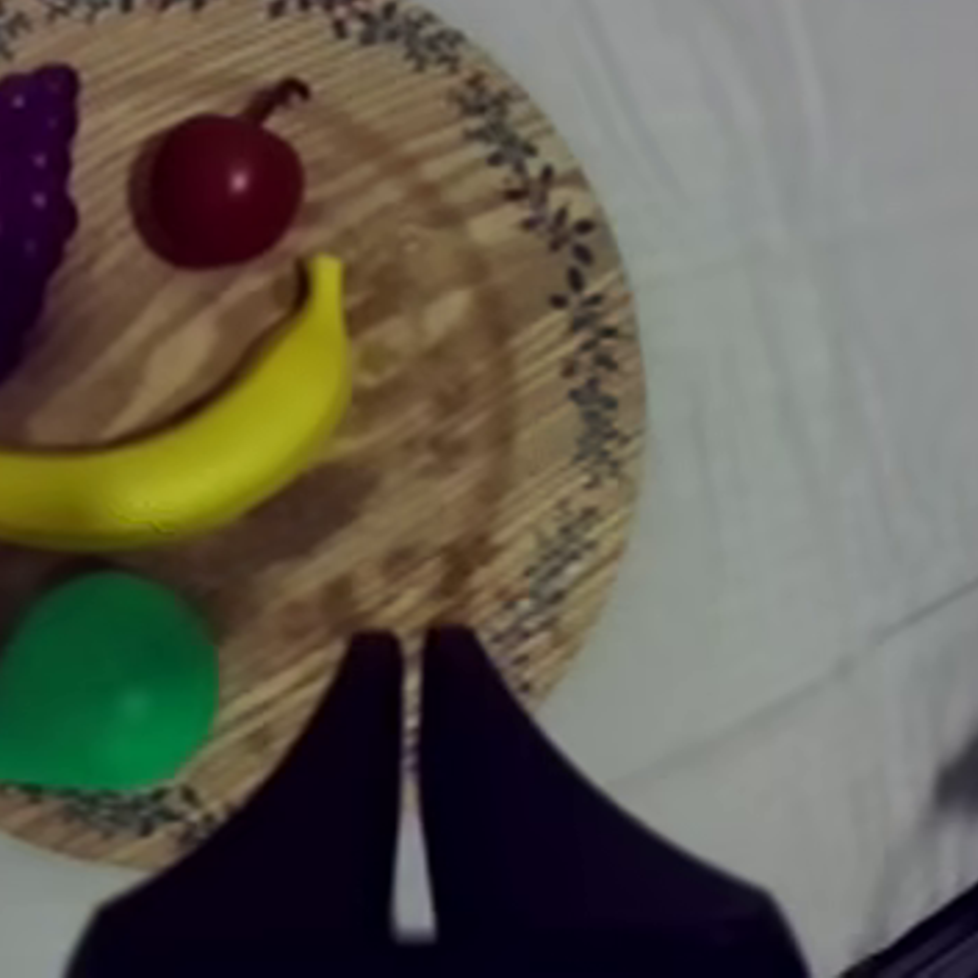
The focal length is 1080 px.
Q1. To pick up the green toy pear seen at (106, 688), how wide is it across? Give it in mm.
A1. 65 mm

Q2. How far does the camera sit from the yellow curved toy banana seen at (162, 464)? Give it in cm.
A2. 32.5 cm

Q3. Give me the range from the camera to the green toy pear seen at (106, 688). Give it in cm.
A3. 29.6 cm

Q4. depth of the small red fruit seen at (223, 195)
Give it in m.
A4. 0.321 m

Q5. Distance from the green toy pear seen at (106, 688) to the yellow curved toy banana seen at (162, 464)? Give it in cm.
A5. 7.2 cm

